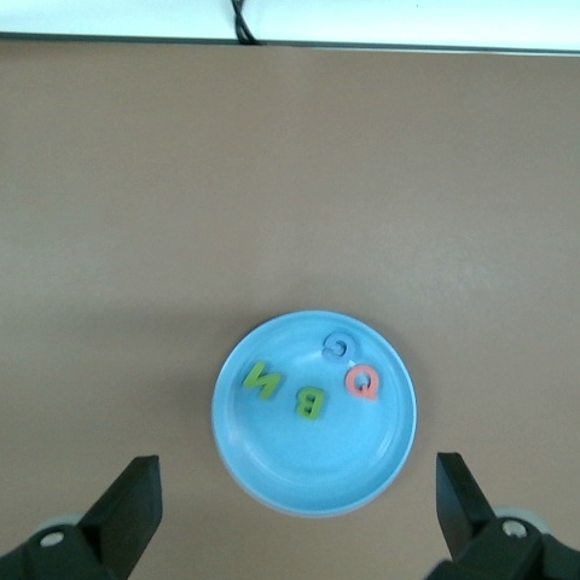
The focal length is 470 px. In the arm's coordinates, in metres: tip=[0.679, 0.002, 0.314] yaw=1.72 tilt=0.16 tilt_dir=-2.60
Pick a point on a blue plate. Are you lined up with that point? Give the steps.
Blue plate: pixel (315, 475)
Spot straight below the gripper: (334, 359)
Offset right in the image ≈ -0.021 m
Offset up in the image ≈ -0.116 m
Image right, in the arm's axes = (cos(yaw), sin(yaw)) = (cos(1.72), sin(1.72)) = (-0.149, 0.989)
Image up, in the arm's axes = (-sin(yaw), cos(yaw)) = (-0.989, -0.149)
Move = offset right × image right + offset up × image up = -0.021 × (-0.149, 0.989) + (-0.116) × (-0.989, -0.149) = (0.118, -0.003) m
New position = tip + move = (0.679, 0.002) + (0.118, -0.003) = (0.797, -0.001) m
Length of the move = √(0.118² + (-0.003)²) = 0.118 m
Lined up (within 0.02 m)? 0.118 ≥ 0.02, so no
